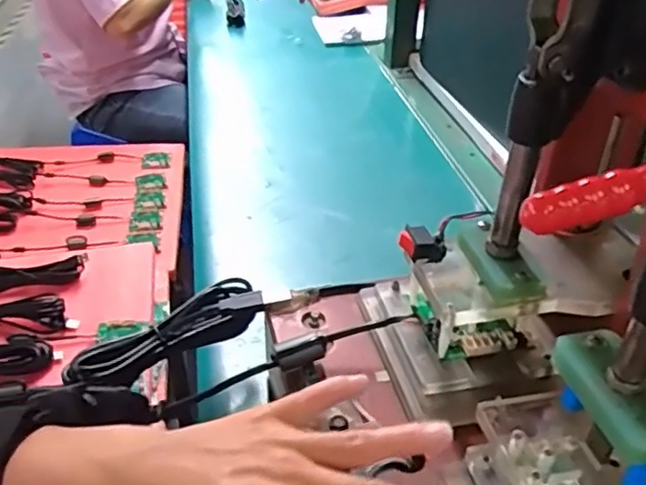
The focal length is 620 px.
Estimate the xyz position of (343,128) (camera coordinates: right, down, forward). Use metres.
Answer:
(0.027, -0.154, 0.844)

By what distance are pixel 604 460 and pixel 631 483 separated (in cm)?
1.4

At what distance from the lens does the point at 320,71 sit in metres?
1.007

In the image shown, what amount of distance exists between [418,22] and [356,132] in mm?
274

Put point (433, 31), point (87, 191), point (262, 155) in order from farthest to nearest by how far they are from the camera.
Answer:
point (87, 191)
point (433, 31)
point (262, 155)

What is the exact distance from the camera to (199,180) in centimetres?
73.2

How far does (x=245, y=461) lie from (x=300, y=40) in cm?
96.3

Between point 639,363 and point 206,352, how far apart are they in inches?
12.54

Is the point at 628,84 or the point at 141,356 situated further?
the point at 141,356

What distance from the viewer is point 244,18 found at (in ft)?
4.101

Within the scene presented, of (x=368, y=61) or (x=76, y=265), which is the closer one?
(x=76, y=265)

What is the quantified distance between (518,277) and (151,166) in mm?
1032

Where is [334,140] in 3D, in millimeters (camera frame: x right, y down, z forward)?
(15, -134, 819)

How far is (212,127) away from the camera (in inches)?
33.13

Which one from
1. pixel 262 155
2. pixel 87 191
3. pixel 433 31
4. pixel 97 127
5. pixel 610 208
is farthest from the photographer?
pixel 97 127

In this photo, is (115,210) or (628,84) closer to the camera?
(628,84)

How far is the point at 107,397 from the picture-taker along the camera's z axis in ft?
1.098

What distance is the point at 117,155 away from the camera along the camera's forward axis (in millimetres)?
1271

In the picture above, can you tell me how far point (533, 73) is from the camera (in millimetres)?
299

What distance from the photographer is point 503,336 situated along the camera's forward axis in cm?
37.5

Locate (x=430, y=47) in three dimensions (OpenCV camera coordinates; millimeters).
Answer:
(176, -321, 1029)

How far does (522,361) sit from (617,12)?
192 mm

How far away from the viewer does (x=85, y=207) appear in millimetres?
1110
